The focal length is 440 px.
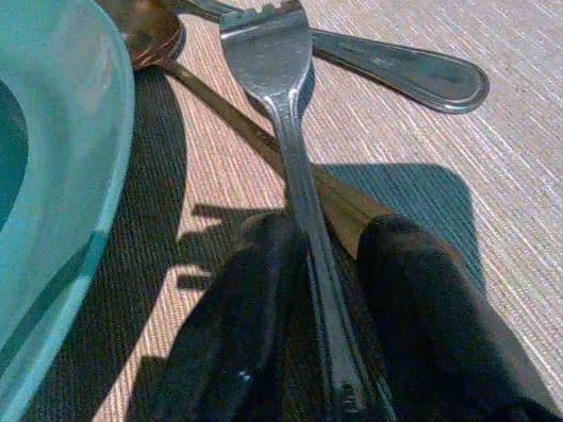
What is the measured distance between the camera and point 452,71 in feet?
0.446

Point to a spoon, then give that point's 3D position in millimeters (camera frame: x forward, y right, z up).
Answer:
(147,32), at (165, -52, 69)

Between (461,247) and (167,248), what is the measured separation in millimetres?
79

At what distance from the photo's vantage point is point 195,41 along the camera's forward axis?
17.0 centimetres

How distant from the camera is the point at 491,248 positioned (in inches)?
4.22

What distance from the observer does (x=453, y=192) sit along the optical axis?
0.117 metres

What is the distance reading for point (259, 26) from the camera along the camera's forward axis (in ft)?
0.448

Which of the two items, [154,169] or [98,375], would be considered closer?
[98,375]

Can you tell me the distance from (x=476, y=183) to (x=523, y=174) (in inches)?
0.50

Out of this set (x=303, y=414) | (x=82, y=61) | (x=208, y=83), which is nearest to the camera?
(x=303, y=414)

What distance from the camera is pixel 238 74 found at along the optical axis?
0.132 m

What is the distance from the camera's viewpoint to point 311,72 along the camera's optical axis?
0.134 metres

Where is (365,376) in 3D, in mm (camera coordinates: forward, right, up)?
(87, 17, -33)

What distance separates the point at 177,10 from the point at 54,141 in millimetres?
84

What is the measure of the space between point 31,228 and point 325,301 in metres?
0.085

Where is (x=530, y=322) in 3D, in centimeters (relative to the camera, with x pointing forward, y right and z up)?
(9.7, 5.7, -2.5)

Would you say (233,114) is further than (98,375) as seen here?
Yes

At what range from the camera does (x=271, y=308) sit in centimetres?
6.9

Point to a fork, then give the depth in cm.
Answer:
(280, 79), 13.0 cm
